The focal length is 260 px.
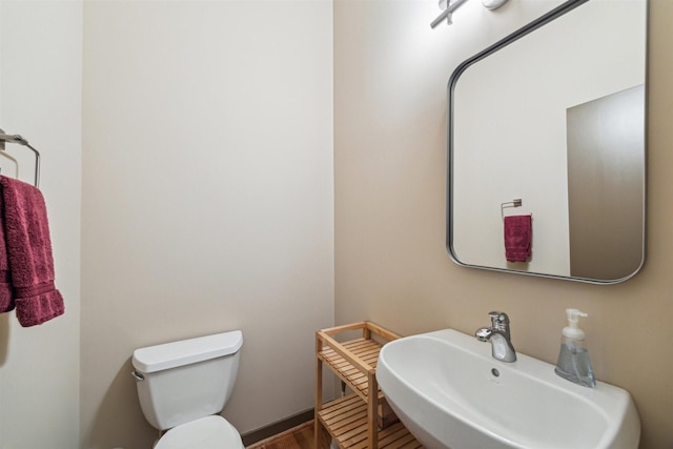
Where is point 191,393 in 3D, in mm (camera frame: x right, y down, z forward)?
(-636, 744, 1158)

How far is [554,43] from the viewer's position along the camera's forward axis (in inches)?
28.1

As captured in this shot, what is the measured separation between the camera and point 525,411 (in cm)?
66

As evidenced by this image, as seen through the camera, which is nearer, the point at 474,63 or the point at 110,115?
the point at 474,63

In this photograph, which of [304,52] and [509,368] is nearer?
[509,368]

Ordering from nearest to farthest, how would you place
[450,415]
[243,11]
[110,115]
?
1. [450,415]
2. [110,115]
3. [243,11]

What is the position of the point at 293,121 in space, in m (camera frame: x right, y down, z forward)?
(-0.25, -0.61, 1.57)

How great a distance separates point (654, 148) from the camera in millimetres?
566

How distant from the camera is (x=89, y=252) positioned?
1131 mm

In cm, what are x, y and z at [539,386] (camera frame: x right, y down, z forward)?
(49, 39, 64)

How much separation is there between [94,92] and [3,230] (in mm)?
820

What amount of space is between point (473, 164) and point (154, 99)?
1424 millimetres

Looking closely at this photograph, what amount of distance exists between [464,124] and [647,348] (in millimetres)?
758

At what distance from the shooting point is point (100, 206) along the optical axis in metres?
1.15

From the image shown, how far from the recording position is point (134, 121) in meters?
1.20

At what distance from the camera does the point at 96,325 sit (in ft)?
3.76

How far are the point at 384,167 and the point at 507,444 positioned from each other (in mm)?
1062

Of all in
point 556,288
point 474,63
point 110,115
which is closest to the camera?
point 556,288

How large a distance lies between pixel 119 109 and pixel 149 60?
0.28 metres

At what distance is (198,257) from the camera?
133cm

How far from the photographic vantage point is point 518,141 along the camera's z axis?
0.81 m

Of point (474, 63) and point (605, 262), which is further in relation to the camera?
point (474, 63)

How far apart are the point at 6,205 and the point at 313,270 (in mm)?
1243
